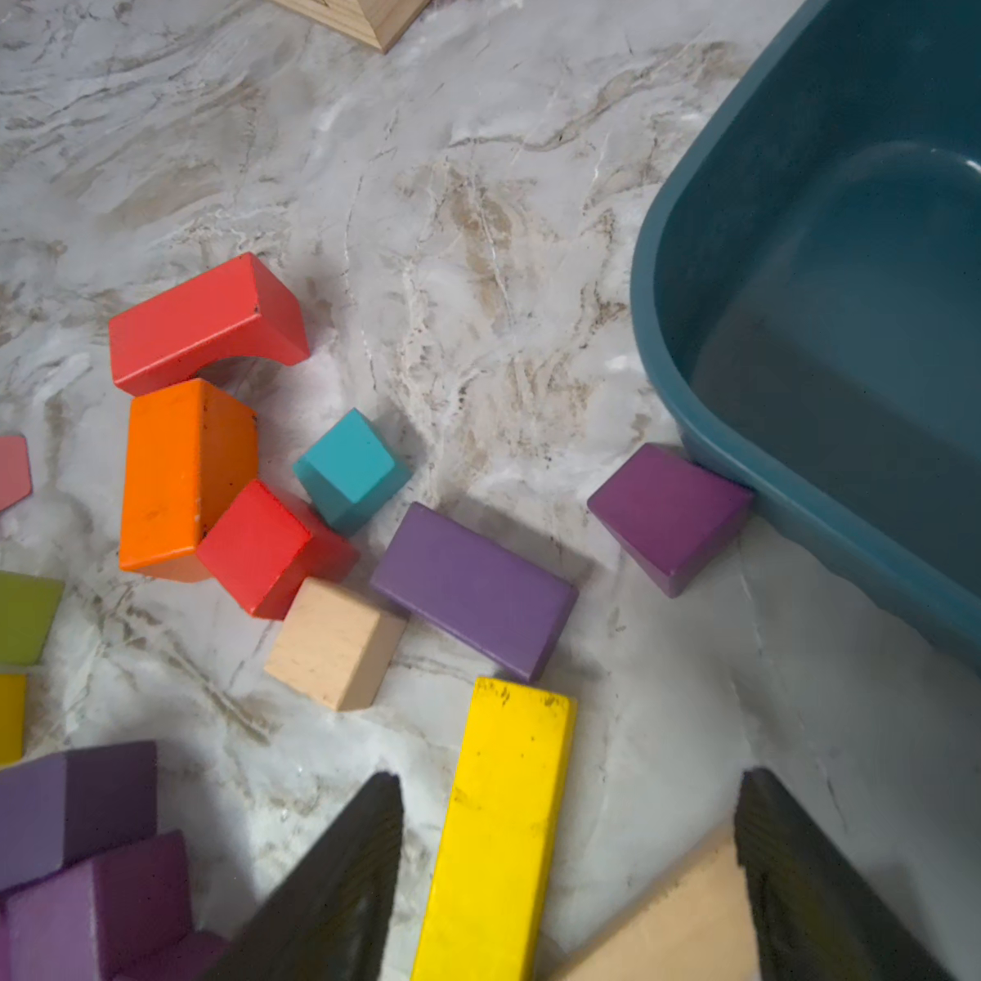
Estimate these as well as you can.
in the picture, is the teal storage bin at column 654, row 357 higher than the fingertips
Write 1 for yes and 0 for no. 1
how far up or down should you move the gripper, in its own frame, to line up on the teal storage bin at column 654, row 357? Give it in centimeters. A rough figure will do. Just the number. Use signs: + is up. +6
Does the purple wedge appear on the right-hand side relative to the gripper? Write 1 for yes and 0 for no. 1
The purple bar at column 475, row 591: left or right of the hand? left
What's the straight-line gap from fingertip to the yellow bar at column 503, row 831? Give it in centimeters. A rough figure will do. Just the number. 7
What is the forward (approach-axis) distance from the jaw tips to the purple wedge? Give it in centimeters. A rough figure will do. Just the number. 7
